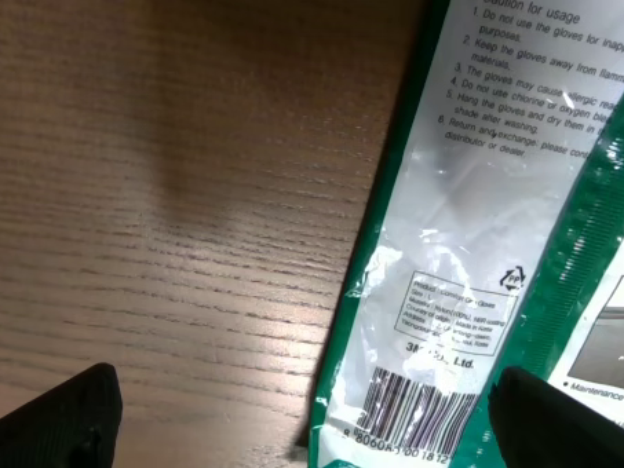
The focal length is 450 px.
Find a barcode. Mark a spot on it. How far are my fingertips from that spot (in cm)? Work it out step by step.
Where the fingertips would meet: pixel (298, 390), depth ≈ 9.5 cm
Barcode: pixel (415, 417), depth ≈ 15.8 cm
Ahead = object depth - fingertip depth = 15.8 - 9.5 = 6.3 cm
Right of the fingertips ≈ 4.1 cm
Down from the fingertips ≈ 3.2 cm
Straight-line distance = sqrt(ahead^2 + right^2 + down^2) = sqrt(6.3^2 + 4.1^2 + 3.2^2) = 8.2 cm
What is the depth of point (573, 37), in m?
0.113
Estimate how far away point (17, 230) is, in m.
0.142
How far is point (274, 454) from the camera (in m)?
0.177
